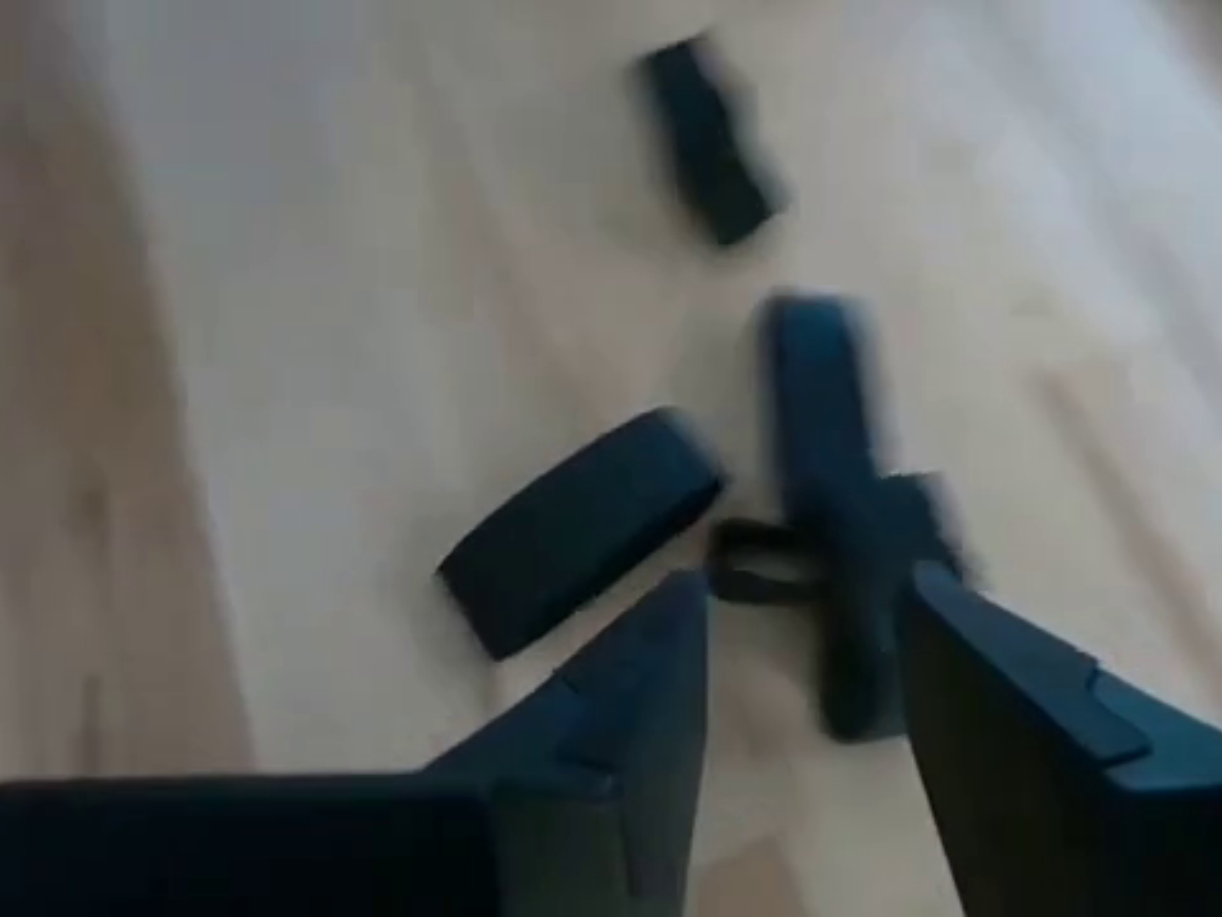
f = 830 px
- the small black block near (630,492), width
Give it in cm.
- 2.4 cm wide.
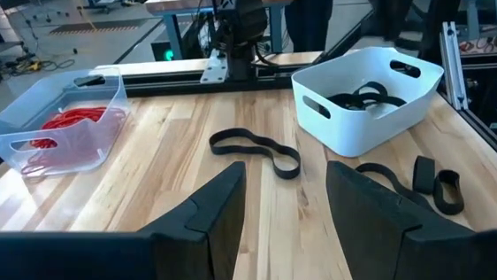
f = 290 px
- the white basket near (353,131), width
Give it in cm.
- 21.9 cm wide.
